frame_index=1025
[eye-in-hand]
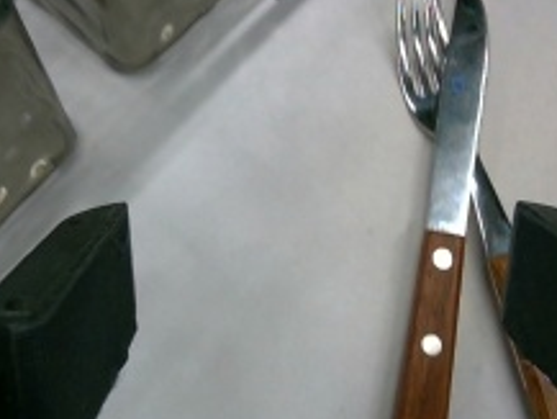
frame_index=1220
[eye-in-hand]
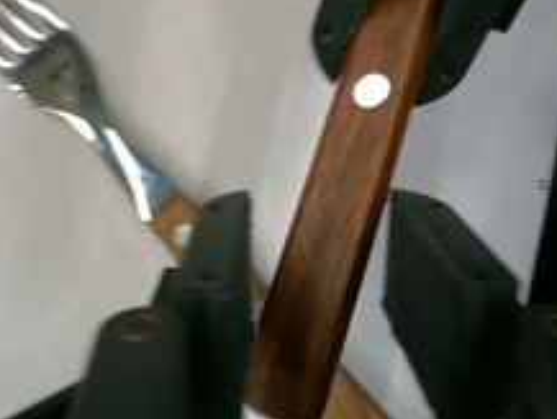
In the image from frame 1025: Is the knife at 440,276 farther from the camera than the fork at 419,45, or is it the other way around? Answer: the fork
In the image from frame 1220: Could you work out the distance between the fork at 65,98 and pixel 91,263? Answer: approximately 5 centimetres
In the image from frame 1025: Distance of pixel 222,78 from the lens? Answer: approximately 20 centimetres
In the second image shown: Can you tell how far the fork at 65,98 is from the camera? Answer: approximately 16 centimetres
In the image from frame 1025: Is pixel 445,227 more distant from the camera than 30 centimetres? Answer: no
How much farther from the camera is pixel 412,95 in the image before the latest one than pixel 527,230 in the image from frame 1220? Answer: 5 centimetres
